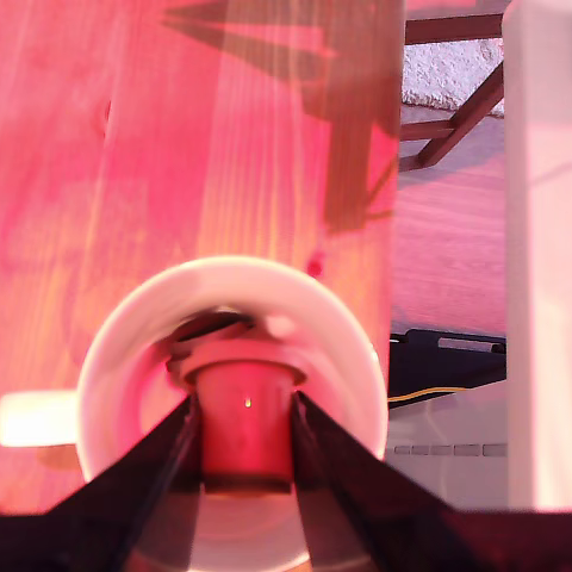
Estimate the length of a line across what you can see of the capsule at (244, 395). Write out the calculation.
Physical size ~ 3.0 cm
Endpoints: (244, 340), (244, 493)
Apparent size = 493 - 340 = 153 px
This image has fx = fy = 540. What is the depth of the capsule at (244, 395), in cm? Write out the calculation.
Depth = focal length * physical size / apparent size = 540 * 3.0 / 153 = 10.6 cm
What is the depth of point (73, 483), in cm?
20.9
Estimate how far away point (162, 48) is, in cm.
25.0
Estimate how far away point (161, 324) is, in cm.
16.9
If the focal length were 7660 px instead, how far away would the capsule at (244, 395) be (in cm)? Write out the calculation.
Depth = focal length * physical size / apparent size = 7660 * 3.0 / 153 = 150.2 cm
